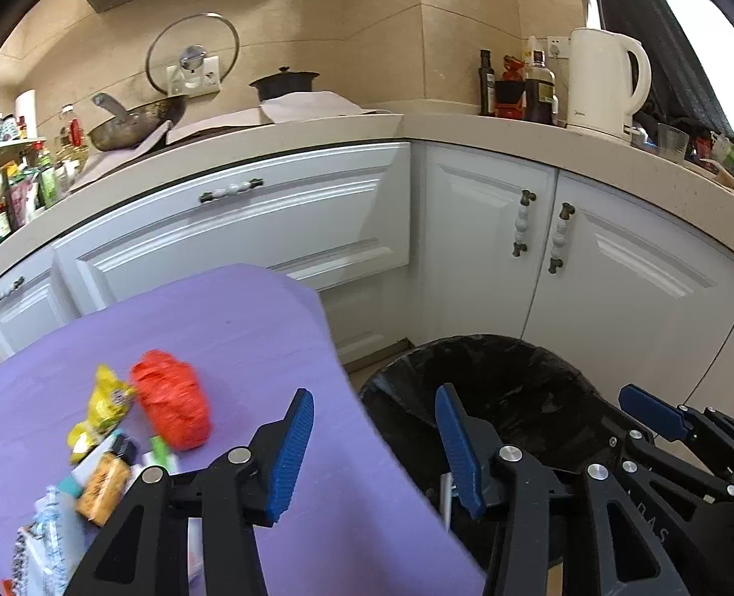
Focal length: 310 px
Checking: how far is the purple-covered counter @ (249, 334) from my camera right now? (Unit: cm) 25.1 cm
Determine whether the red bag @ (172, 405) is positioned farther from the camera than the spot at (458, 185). No
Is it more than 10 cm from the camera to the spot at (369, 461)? Yes
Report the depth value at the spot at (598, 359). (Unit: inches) 15.5 in
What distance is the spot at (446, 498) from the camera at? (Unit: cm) 27.8 cm
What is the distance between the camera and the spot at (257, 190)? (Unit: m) 0.521 m
